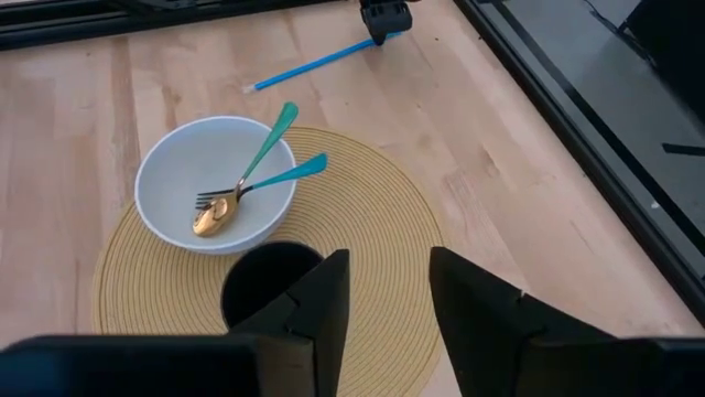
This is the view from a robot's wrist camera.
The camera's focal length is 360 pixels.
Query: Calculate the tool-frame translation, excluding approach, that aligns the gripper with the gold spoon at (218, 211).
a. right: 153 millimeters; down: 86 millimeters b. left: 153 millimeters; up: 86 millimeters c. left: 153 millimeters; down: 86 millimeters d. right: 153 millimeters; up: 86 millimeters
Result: c. left: 153 millimeters; down: 86 millimeters
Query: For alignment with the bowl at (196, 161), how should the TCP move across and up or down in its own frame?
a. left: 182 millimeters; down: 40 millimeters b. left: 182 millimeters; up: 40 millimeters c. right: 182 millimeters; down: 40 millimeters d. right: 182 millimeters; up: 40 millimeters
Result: a. left: 182 millimeters; down: 40 millimeters
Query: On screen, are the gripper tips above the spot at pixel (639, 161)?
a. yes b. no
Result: b. no
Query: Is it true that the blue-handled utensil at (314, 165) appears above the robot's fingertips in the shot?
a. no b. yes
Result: b. yes
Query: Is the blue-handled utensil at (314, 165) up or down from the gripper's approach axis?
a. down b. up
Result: a. down
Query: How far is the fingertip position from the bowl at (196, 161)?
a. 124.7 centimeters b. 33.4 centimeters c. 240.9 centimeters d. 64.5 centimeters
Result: b. 33.4 centimeters
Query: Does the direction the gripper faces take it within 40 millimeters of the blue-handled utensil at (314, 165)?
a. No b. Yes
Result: a. No
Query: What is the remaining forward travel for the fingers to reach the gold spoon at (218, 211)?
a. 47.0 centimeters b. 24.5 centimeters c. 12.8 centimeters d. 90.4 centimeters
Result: b. 24.5 centimeters
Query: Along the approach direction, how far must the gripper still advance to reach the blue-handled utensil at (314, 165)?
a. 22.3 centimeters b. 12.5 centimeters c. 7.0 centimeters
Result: a. 22.3 centimeters
